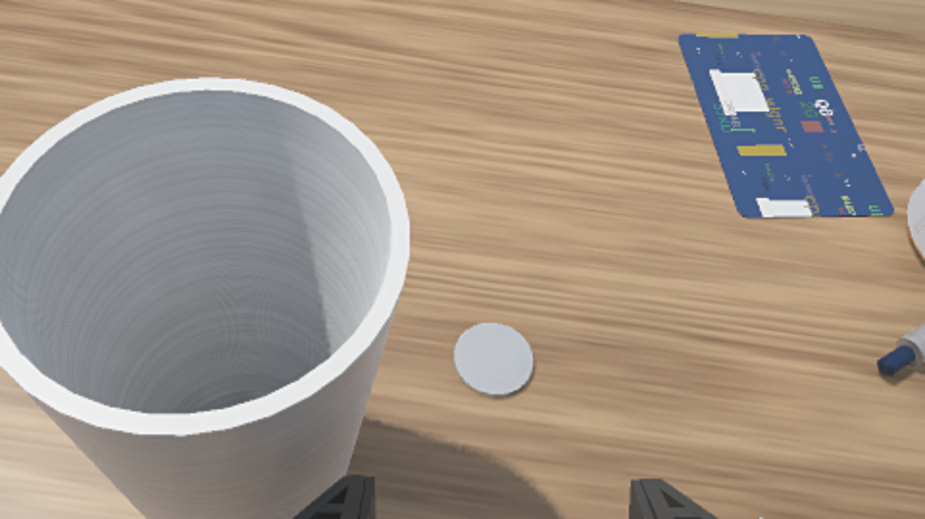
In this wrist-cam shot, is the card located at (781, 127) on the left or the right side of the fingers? right
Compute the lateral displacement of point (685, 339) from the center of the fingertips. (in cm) 5.9 cm right
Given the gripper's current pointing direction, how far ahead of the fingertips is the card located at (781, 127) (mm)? 170 mm
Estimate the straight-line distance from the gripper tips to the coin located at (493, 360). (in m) 0.088 m
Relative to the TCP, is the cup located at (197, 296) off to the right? nope
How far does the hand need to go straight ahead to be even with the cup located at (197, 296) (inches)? 1.8 in
